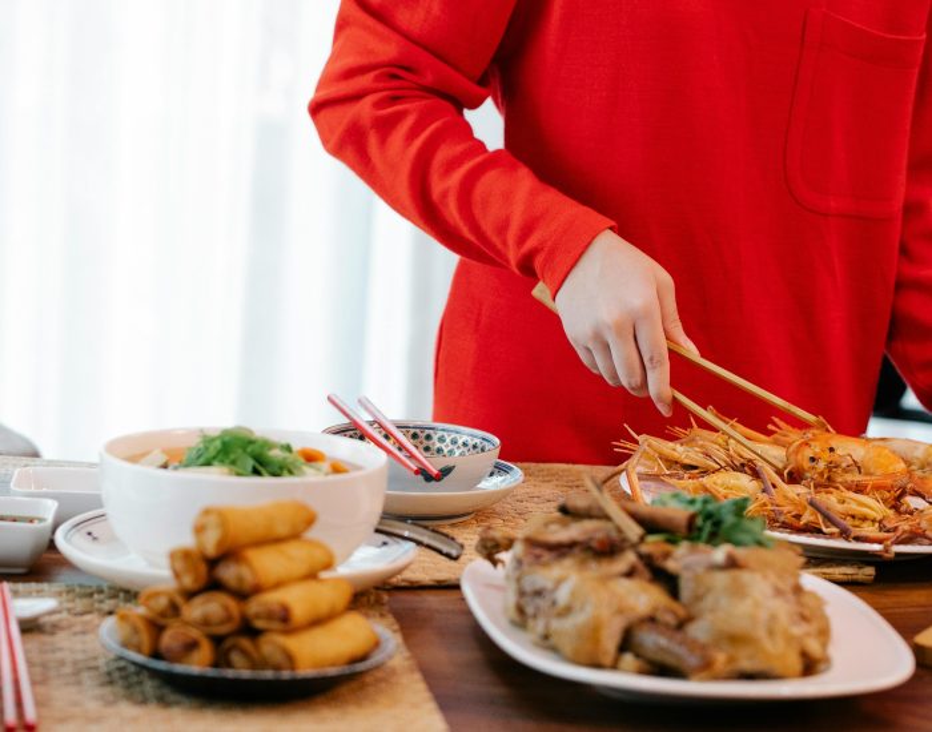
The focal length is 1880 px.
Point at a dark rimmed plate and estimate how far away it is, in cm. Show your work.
Pixel: (250, 678)
Edge pixels: (101, 643), (381, 664)
Size in pixels = √((381 - 101)² + (664 - 643)²) = 281 px
Physical size ≈ 16.1 cm
Depth = focal length × physical size / size in pixels = 1880 × 16.1 / 281 = 107.7 cm
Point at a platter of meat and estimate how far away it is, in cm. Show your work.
Pixel: (674, 604)
Edge pixels: (466, 568), (910, 652)
Size in pixels = √((910 - 466)² + (652 - 568)²) = 452 px
Physical size ≈ 27.1 cm
Depth = focal length × physical size / size in pixels = 1880 × 27.1 / 452 = 112.7 cm
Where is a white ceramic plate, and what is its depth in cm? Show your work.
Pixel: (848, 651)
Edge pixels: (489, 635), (912, 667)
Size in pixels = √((912 - 489)² + (667 - 635)²) = 424 px
Physical size ≈ 26.2 cm
Depth = focal length × physical size / size in pixels = 1880 × 26.2 / 424 = 116.2 cm
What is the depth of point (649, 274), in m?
1.68
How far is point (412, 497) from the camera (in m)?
1.52
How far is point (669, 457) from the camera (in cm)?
177.6
